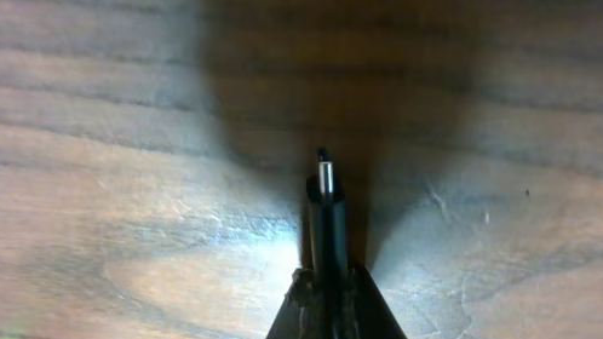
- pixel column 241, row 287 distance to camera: 104 mm.
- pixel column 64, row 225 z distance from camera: 97 mm.
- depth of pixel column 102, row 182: 87 mm.
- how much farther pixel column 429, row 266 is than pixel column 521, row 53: 32 mm.
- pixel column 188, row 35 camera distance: 64 mm.
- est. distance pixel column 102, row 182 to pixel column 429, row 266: 76 mm.
